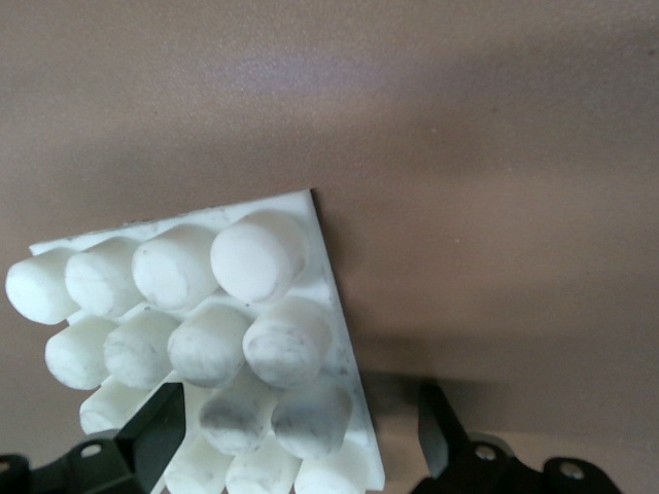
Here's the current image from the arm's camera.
Along the viewing direction, how far away is the point at <16, 91> in inches?
5.6 inches
What distance separates the point at <299, 225> from the camera in inches?
5.0 inches
For the point at <76, 365> and the point at <50, 328>, whose distance to the camera is larger?
the point at <50, 328>
At what distance from the camera does the point at <78, 285> appear in inches?
5.5 inches
